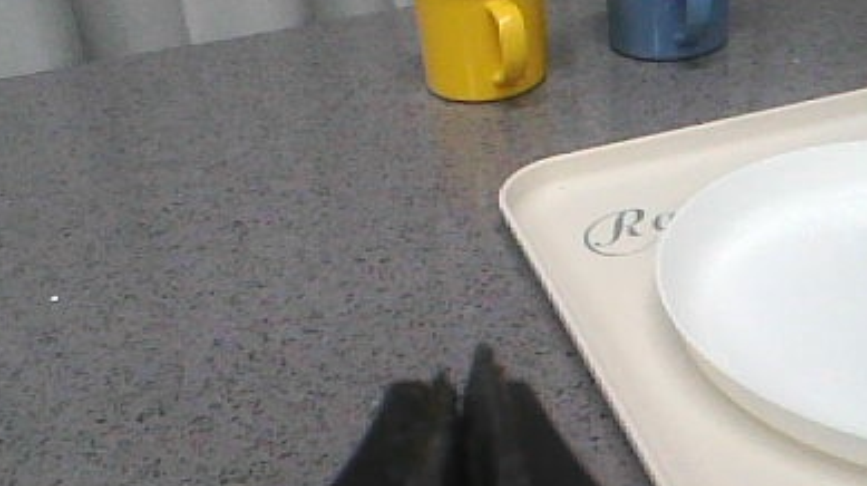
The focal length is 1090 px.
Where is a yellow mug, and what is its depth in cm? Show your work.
Position in the image: (480, 14)
Edges: (417, 18), (544, 18)
Size in pixels = 544 − 417 = 127 px
Physical size ≈ 6.8 cm
Distance from the camera = focal length × physical size / size in pixels = 1090 × 6.8 / 127 = 58.4 cm
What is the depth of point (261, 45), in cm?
71.3
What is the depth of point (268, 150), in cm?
57.1
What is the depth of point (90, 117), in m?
0.637
